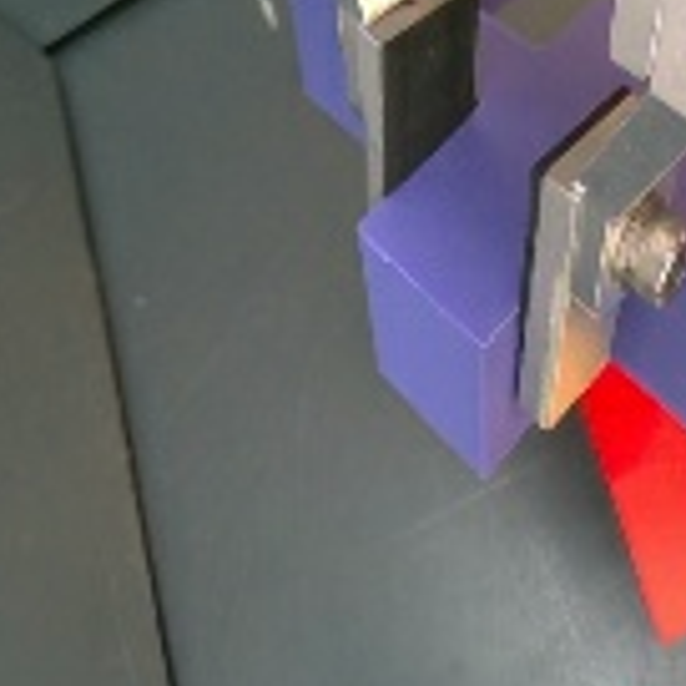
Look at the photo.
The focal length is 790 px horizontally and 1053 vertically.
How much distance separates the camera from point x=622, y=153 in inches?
around 4.8 in
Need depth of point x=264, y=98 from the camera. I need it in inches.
around 16.7 in
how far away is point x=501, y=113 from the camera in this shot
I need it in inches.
around 6.4 in
